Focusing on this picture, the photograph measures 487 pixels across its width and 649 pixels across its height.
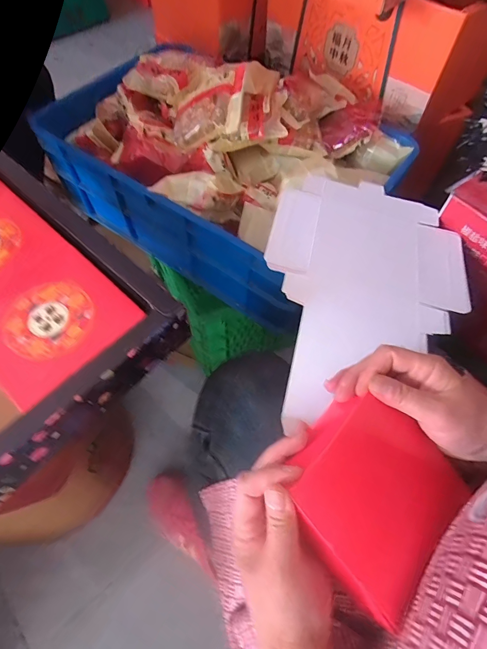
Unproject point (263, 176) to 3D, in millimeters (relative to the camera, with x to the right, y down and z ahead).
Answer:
(32, -236, 578)

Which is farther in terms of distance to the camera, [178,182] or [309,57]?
[309,57]

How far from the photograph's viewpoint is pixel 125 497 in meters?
0.657

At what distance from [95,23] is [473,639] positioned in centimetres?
204.2

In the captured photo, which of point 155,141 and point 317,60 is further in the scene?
point 317,60

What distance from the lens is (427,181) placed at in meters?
0.790

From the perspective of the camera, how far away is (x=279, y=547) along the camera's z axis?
9.26 inches

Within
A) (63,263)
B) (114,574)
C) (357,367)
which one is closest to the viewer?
(357,367)

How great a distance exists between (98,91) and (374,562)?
0.723m

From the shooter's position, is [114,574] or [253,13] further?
[253,13]

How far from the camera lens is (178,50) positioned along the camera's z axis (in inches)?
23.29

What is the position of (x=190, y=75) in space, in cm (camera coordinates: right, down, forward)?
(-8.9, -41.4, 60.5)

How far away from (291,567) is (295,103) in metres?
0.590

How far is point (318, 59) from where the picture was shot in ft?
2.172

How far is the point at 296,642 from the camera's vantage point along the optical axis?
226 millimetres

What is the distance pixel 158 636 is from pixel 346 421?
561 mm

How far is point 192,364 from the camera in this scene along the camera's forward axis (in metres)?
0.829

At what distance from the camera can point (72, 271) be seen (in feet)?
1.178

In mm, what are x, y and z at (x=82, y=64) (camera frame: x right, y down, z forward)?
(-656, -1056, 1478)

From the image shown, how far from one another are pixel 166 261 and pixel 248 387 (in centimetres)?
33.6

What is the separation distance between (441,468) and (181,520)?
45.5 centimetres

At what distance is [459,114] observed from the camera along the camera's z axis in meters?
0.681

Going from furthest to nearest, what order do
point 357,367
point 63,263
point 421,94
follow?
point 421,94 → point 63,263 → point 357,367
